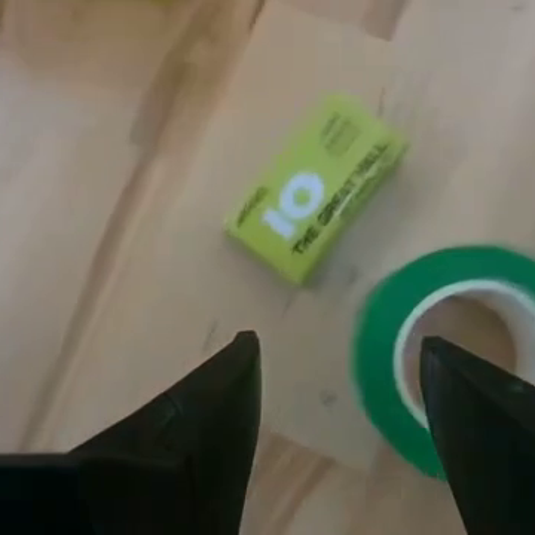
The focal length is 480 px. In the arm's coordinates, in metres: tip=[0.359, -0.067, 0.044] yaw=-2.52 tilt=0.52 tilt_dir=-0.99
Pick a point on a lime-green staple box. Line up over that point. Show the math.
Lime-green staple box: pixel (345, 149)
Spot straight below the gripper: (328, 355)
Offset right in the image ≈ 0.005 m
Offset up in the image ≈ 0.060 m
Image right, in the arm's axes = (cos(yaw), sin(yaw)) = (cos(-2.52), sin(-2.52)) = (-0.813, -0.582)
Image up, in the arm's axes = (-sin(yaw), cos(yaw)) = (0.582, -0.813)
Move = offset right × image right + offset up × image up = 0.005 × (-0.813, -0.582) + 0.060 × (0.582, -0.813) = (0.031, -0.052) m
Target = tip + move = (0.359, -0.067) + (0.031, -0.052) = (0.390, -0.119) m
Length of the move = √(0.031² + (-0.052)²) = 0.061 m
Lined up before moving (within 0.02 m)? 0.061 ≥ 0.02, so no
